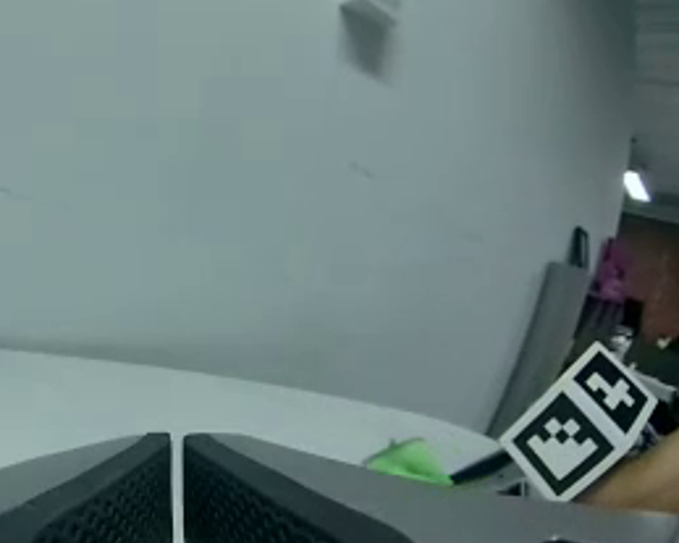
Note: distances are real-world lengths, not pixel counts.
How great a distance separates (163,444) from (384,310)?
2.272 feet

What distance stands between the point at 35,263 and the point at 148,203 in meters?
0.150

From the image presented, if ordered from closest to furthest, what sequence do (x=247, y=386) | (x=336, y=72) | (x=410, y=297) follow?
(x=247, y=386) → (x=336, y=72) → (x=410, y=297)

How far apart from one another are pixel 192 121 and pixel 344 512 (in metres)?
0.450

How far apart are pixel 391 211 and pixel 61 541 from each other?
692 mm

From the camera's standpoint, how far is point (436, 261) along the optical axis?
0.850m

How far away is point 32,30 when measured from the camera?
10.76 inches

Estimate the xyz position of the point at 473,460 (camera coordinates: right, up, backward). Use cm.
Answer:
(18.4, -23.8, -52.5)

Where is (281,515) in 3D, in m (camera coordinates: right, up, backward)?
(-0.008, -0.049, -0.074)

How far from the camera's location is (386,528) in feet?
0.235

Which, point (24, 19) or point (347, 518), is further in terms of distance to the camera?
point (24, 19)

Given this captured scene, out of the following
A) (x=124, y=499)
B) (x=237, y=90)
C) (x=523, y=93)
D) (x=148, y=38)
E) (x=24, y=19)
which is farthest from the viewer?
(x=523, y=93)

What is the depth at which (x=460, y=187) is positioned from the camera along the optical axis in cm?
84.8

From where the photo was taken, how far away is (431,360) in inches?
37.57

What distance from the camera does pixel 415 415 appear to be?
603mm

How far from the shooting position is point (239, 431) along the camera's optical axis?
39.7 cm

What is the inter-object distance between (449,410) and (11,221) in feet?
3.639

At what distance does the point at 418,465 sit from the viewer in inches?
15.43

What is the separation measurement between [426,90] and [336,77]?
0.711ft

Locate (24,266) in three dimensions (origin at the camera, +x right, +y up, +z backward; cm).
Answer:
(-32.8, 0.1, -33.1)

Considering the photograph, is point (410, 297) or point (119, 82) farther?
point (410, 297)

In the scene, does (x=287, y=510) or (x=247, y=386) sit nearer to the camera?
(x=287, y=510)

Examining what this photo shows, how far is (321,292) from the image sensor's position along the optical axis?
646mm
